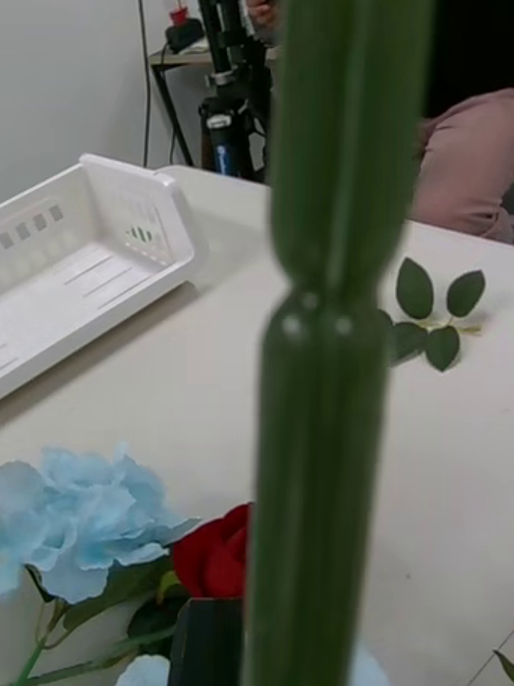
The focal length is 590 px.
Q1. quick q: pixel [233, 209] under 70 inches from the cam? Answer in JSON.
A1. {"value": true}

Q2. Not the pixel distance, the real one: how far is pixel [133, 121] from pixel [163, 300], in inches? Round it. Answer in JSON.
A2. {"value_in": 78}

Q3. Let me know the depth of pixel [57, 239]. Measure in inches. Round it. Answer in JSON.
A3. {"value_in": 32}

